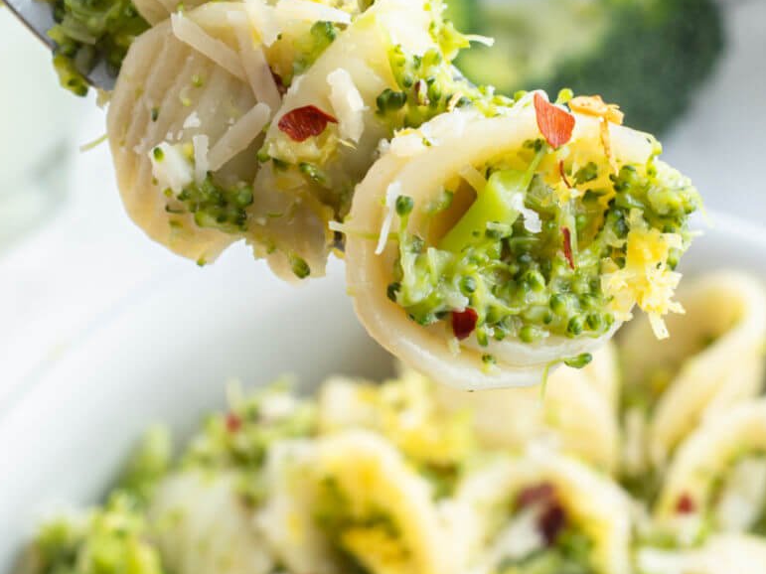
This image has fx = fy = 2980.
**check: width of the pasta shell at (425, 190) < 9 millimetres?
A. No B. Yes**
A.

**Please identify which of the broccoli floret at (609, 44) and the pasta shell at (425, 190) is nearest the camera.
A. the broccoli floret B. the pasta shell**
B.

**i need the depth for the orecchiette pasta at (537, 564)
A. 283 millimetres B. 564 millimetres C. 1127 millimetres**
A.

